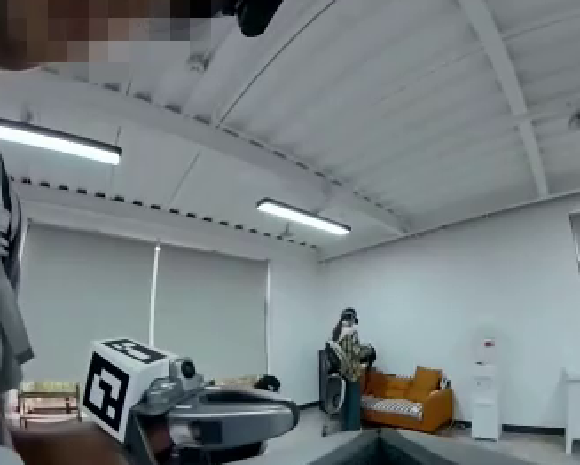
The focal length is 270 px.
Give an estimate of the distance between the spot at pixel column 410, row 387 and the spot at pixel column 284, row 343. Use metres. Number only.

2.23

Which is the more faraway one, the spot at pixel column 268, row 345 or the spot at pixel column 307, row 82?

spot at pixel column 268, row 345

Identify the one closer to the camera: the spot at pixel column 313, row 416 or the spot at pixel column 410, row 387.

spot at pixel column 410, row 387

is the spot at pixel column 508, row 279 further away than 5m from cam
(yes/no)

no

